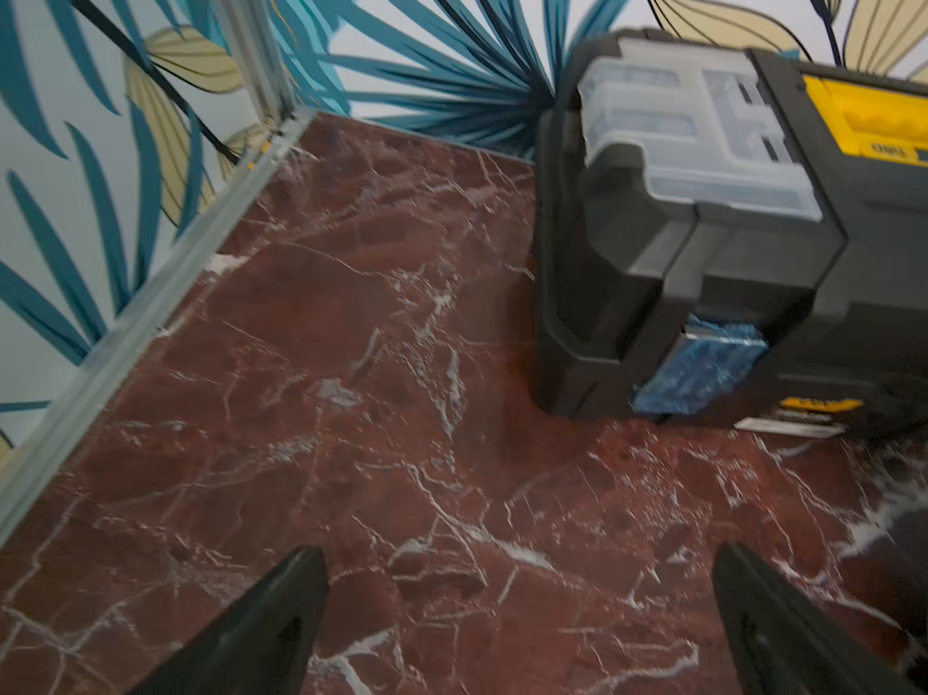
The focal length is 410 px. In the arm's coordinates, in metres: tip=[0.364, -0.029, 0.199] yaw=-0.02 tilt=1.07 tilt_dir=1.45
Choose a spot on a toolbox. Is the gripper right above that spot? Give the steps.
Toolbox: pixel (912, 251)
Where the gripper would land: (461, 598)
Gap right in the image: about 0.180 m
Gap up in the image: about 0.120 m
Image right, in the arm's axes = (cos(yaw), sin(yaw)) = (cos(-0.02), sin(-0.02)) = (1.000, -0.020)
Image up, in the arm's axes = (-sin(yaw), cos(yaw)) = (0.020, 1.000)
Move = gap right * image right + gap up * image up = 0.180 * (1.000, -0.020) + 0.120 * (0.020, 1.000) = (0.182, 0.116) m
Target = tip + move = (0.364, -0.029) + (0.182, 0.116) = (0.546, 0.087) m
Distance to move = sqrt(0.182^2 + 0.116^2) = 0.216 m
Lined up (within 0.02 m)? 0.216 >= 0.02, so no
